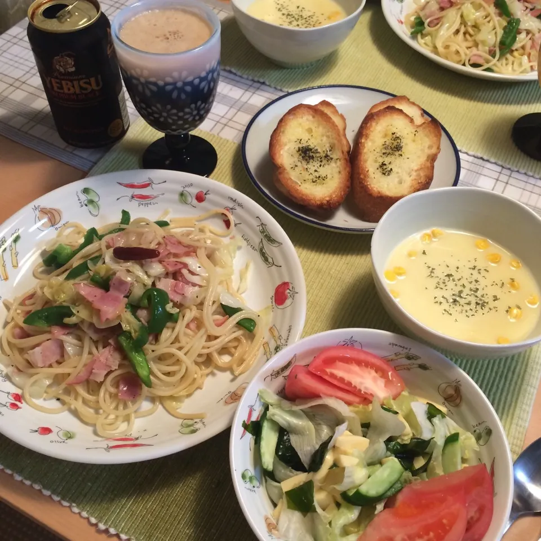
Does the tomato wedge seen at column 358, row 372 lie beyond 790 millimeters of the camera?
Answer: no
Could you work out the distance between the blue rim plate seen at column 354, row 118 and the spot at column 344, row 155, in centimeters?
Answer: 7.2 centimeters
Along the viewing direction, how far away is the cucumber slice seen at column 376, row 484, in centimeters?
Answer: 42.3 centimeters
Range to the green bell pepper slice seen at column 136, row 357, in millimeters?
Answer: 507 millimeters
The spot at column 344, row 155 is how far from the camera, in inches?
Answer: 24.8 inches
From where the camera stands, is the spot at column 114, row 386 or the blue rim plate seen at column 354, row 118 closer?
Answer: the spot at column 114, row 386
